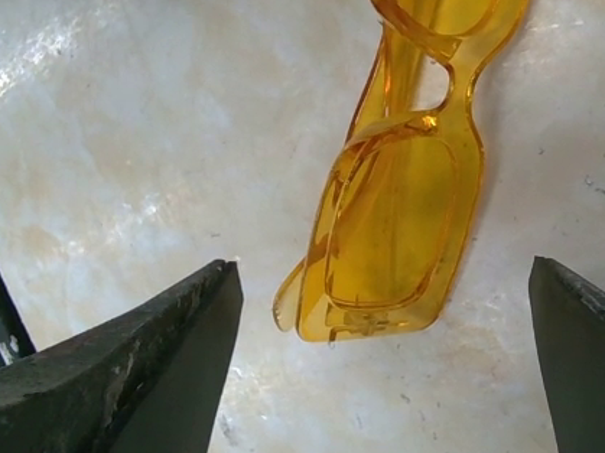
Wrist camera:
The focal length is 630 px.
The estimated depth of the sunglasses @ (402, 217) from the camera is 17.4 cm.
Of point (227, 103) and point (575, 159), the one sitting further away is point (227, 103).
From where the picture was taken, point (133, 372) is about 9.4 cm away.
